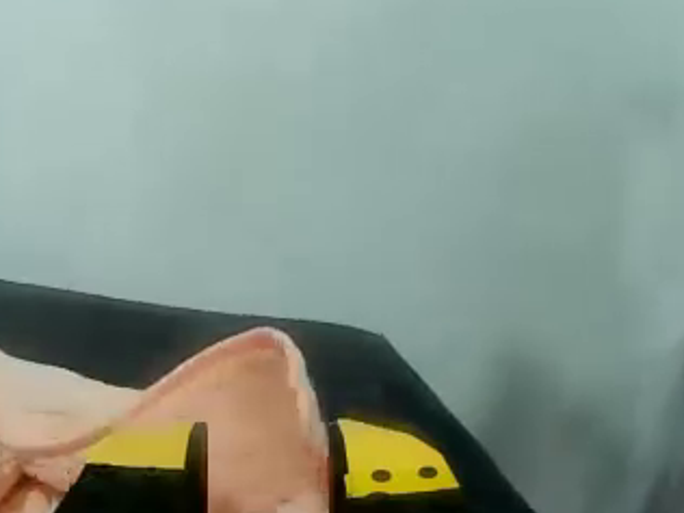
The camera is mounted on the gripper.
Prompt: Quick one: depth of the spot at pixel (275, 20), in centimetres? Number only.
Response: 55.9

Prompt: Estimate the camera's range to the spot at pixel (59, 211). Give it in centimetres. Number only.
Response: 54.8

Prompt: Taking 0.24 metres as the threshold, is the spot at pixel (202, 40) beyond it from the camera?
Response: yes

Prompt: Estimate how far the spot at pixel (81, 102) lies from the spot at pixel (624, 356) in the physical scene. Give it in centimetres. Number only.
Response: 93.5

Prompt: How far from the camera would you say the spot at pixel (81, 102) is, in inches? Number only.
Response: 21.2

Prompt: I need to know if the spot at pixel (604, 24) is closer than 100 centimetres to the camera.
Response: yes

